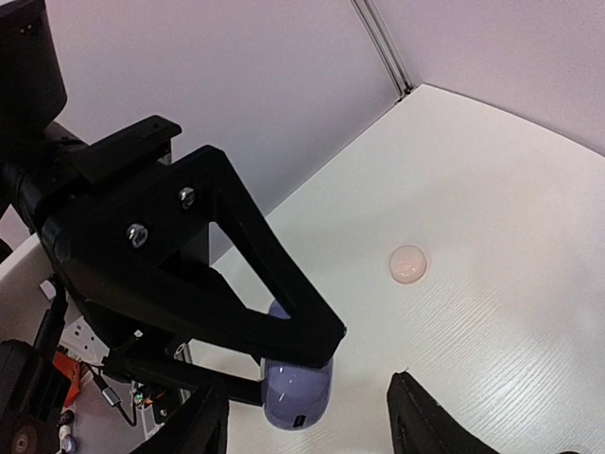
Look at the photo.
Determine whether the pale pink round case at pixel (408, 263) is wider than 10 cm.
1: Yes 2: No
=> 2
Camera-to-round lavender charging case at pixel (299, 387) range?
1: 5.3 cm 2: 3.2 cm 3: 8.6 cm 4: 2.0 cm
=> 3
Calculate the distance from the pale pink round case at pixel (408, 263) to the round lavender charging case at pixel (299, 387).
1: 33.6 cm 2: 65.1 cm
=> 1
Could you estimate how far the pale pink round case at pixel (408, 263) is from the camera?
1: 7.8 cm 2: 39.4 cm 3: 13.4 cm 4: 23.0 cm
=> 2
